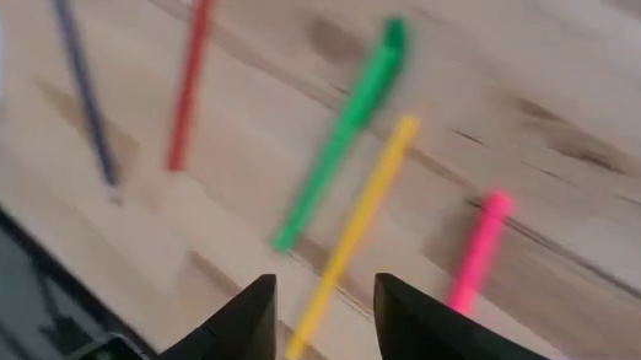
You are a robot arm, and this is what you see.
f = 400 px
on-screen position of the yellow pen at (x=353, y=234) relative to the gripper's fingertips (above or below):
Above.
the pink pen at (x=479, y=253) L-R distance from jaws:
Right: 81 millimeters.
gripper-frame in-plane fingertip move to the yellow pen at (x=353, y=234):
Right: 23 millimeters / down: 28 millimeters.
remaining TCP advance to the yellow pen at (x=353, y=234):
109 millimeters.
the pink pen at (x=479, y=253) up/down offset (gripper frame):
Down: 27 millimeters.
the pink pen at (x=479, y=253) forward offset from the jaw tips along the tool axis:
82 millimeters.
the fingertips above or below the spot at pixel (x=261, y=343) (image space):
Above.
